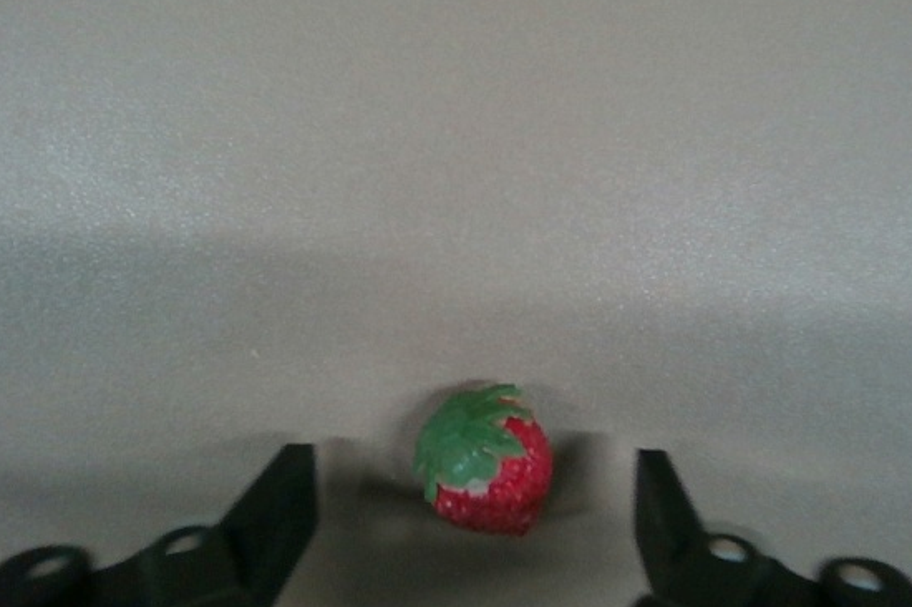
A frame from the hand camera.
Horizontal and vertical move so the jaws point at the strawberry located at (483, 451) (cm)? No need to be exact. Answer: right 0 centimetres and up 2 centimetres
